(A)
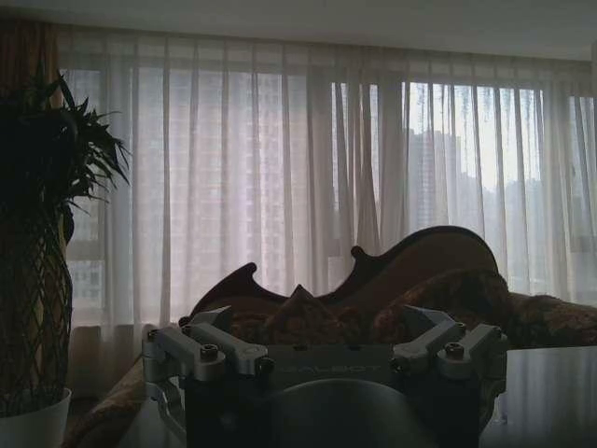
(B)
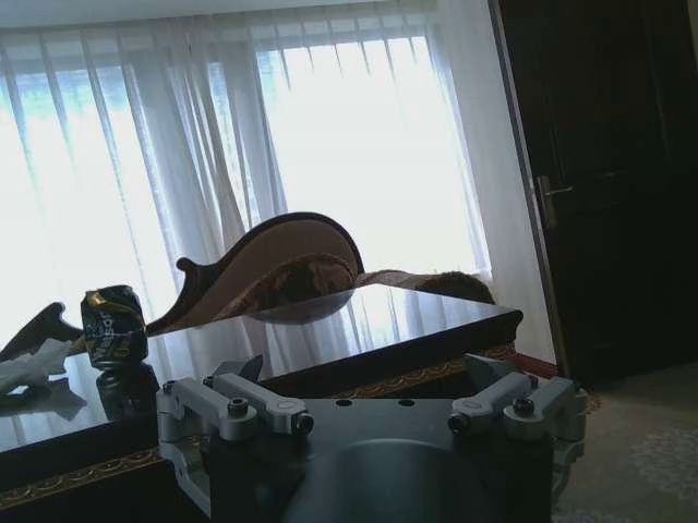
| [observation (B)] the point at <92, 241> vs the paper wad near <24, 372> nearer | The paper wad near <24, 372> |
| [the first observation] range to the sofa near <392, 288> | 6.0 ft |
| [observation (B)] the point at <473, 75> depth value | 7.0 ft |
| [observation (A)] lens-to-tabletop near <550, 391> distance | 1.6 ft |
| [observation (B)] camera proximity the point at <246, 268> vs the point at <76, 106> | The point at <246, 268> |
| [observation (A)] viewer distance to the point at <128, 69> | 7.6 ft |
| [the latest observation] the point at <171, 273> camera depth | 8.0 ft |
